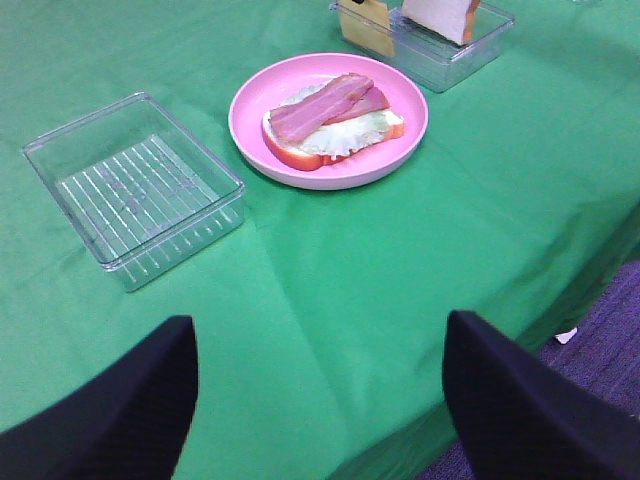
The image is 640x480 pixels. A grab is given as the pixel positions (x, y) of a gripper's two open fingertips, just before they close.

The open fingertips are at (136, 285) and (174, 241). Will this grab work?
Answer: No

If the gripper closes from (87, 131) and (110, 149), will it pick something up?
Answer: Yes

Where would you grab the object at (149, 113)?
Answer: [[170, 158], [204, 141]]

